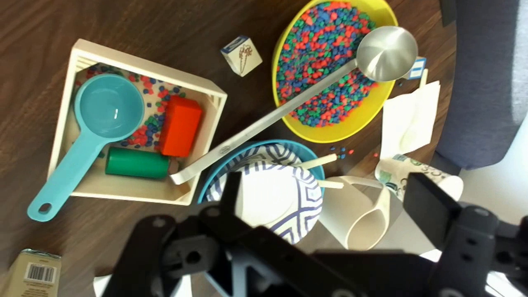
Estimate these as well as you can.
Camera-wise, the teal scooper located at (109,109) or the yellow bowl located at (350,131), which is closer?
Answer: The teal scooper sits closer.
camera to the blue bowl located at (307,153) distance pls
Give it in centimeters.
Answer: 37.8 centimeters from the camera.
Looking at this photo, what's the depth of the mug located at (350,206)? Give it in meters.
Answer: Its depth is about 0.439 meters.
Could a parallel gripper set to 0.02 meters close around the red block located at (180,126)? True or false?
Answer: False
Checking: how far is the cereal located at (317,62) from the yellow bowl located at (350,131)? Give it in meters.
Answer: Straight line: 0.098 meters.
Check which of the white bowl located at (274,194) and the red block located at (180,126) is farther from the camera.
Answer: The white bowl is the more distant one.
